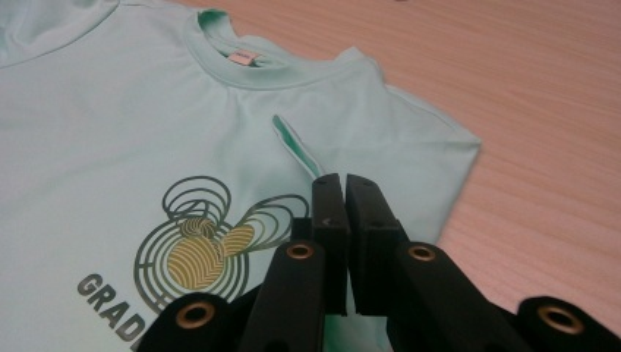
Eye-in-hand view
How far is it from the point at column 530, row 220 over to the point at column 451, row 55? I need it in mm. -> The estimated distance from the point at column 451, row 55 to the point at column 530, row 220 is 125 mm.
How far is it from the point at column 18, row 69 over to the point at column 406, row 187? I need it in mm. -> The estimated distance from the point at column 406, row 187 to the point at column 18, row 69 is 266 mm.
How far is it from the point at column 141, row 81 over to the point at column 522, row 258? I need it in mm. -> The estimated distance from the point at column 522, row 258 to the point at column 141, row 81 is 232 mm.
